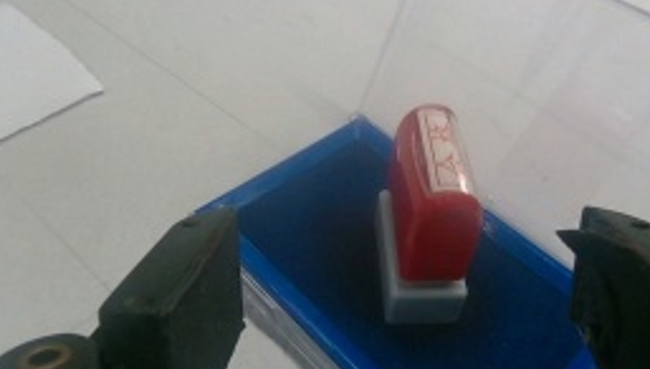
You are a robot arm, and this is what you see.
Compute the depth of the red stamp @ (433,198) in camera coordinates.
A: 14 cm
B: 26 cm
A

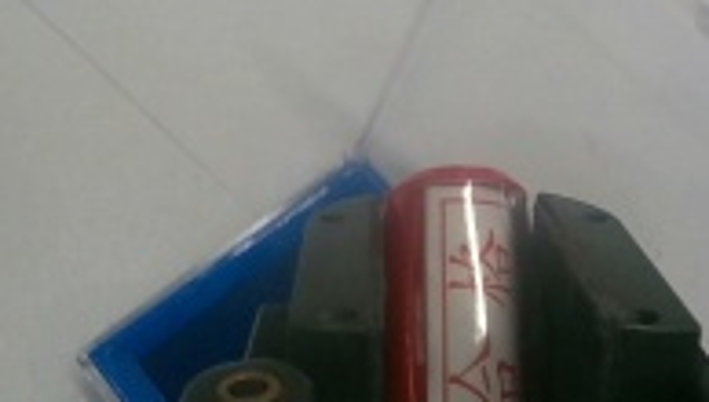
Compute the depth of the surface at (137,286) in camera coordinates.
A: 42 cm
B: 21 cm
B

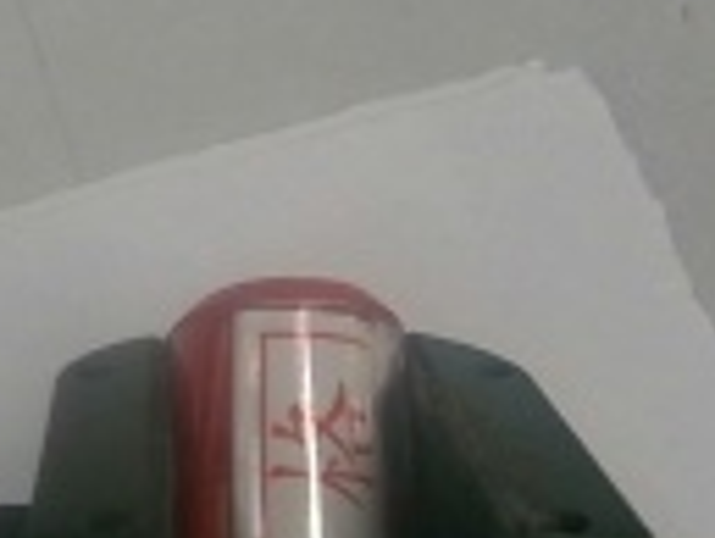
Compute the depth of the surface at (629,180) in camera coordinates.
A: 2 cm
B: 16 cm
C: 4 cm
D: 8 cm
B

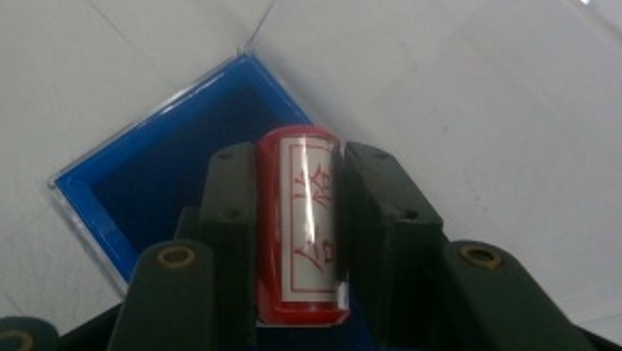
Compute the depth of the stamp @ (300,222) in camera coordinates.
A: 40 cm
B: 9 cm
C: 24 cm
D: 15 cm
B

